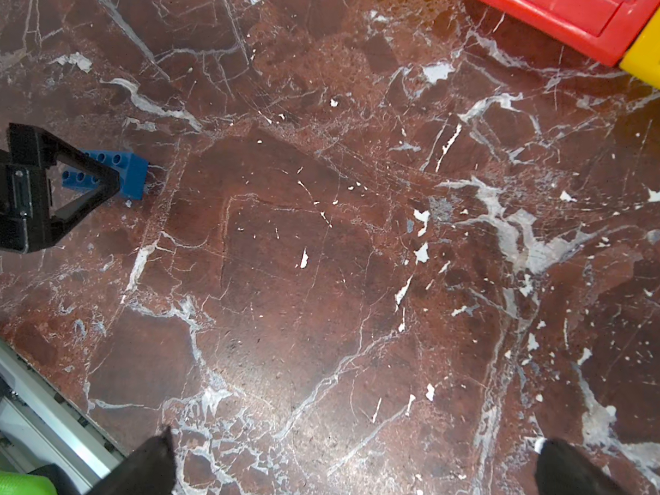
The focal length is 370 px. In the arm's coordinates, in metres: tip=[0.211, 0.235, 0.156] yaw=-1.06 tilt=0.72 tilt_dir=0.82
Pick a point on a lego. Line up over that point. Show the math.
Lego: at (125, 172)
Where the gripper would land: (407, 378)
Error right in the image ≈ -0.215 m
Error up in the image ≈ 0.144 m
Image right, in the arm's axes = (cos(yaw), sin(yaw)) = (cos(-1.06), sin(-1.06)) = (0.489, -0.872)
Image up, in the arm's axes = (-sin(yaw), cos(yaw)) = (0.872, 0.489)
Move = error right × image right + error up × image up = -0.215 × (0.489, -0.872) + 0.144 × (0.872, 0.489) = (0.020, 0.258) m
Goal = tip + move = (0.211, 0.235) + (0.020, 0.258) = (0.231, 0.493) m
Distance to move = √(0.020² + 0.258²) = 0.259 m
Already lined up (within 0.02 m)? 0.259 ≥ 0.02, so no
